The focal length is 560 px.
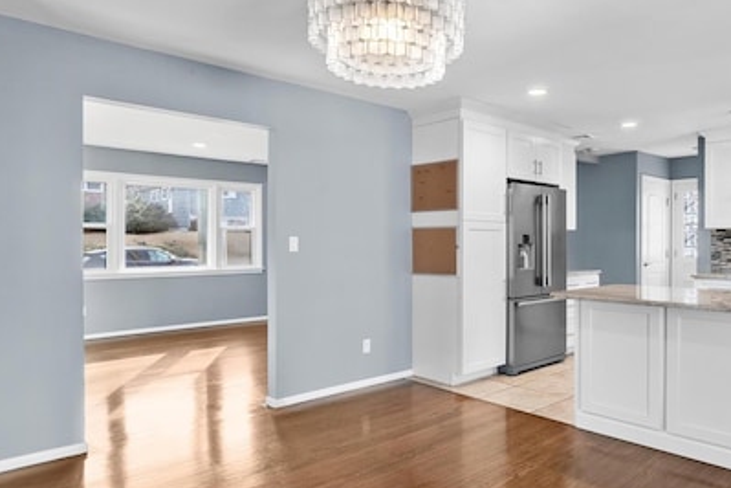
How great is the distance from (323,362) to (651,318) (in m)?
2.54

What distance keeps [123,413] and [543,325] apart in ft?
11.9

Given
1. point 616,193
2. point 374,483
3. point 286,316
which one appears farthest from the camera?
point 616,193

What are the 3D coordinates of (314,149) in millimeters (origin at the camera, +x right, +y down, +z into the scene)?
(-379, -745, 4527)

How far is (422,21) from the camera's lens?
6.86 feet

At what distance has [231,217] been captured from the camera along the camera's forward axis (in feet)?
29.1

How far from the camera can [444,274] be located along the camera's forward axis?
4821mm

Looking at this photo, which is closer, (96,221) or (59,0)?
(59,0)

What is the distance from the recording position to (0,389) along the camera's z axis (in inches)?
131

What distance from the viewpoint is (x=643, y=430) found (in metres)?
3.21

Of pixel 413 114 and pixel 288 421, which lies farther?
pixel 413 114

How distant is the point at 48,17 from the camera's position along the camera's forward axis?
3356 millimetres

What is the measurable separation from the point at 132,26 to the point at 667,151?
6366 millimetres

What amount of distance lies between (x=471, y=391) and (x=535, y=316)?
112 cm

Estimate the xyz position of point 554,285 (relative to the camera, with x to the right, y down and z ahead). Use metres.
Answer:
(1.88, 0.41, 5.31)

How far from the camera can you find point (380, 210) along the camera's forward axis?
4939 millimetres

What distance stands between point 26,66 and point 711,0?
369 cm

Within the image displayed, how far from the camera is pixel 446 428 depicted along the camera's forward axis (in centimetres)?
370

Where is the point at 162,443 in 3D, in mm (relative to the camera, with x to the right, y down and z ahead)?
(-1243, 1248, 3702)

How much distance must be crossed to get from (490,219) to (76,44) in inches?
127

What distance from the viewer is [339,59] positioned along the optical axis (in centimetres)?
233

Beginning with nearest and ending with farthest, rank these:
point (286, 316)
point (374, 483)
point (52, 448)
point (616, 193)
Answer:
point (374, 483), point (52, 448), point (286, 316), point (616, 193)

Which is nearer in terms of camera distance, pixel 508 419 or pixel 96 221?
pixel 508 419
